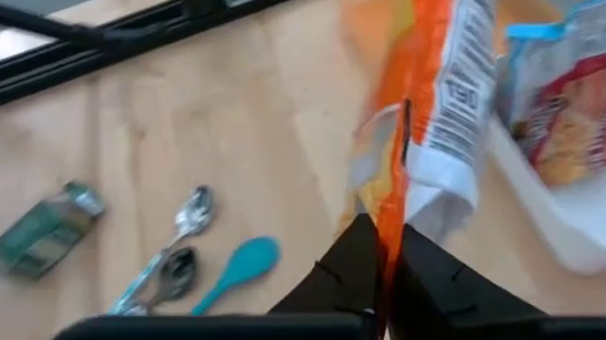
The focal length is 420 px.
Less than 0.24 m between the lens and pixel [444, 59]?
yes
Which one is deeper in the image, pixel [339, 248] or pixel [63, 146]?
pixel [63, 146]
Next: depth of pixel [557, 13] minus depth of pixel [406, 223]. (in metres) Number only.
0.309
